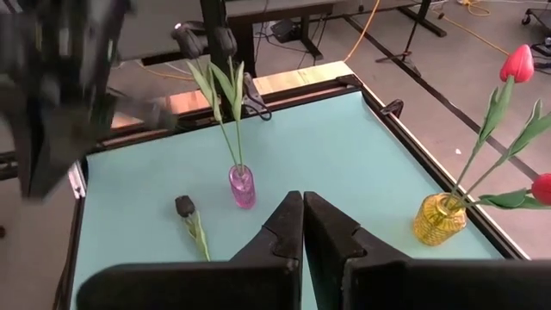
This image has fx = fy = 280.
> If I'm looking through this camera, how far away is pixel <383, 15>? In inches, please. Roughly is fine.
128 in.
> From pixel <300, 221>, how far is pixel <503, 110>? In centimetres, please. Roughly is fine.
44 cm.
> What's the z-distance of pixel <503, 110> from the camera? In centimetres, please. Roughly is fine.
38 cm.
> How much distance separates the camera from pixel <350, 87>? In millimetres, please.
819 mm.
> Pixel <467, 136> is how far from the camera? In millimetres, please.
1947 mm.
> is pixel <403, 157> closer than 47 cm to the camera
No.
